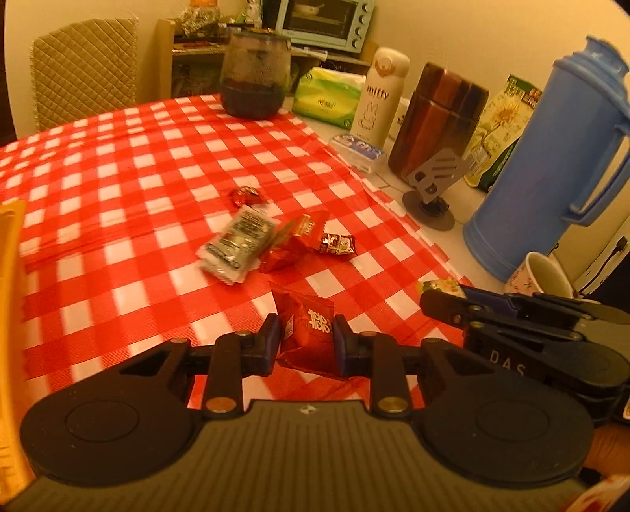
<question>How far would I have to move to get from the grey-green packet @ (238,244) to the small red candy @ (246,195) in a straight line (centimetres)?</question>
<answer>8.1 cm.</answer>
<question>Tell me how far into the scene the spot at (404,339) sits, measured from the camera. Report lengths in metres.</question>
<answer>0.247 m.</answer>
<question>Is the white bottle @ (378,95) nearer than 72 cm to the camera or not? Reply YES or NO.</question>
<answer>YES.</answer>
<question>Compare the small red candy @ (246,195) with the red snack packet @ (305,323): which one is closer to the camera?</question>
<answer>The red snack packet.</answer>
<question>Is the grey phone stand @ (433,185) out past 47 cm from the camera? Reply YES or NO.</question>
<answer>NO.</answer>
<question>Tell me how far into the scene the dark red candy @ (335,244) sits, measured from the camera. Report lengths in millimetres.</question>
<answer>295 mm.</answer>
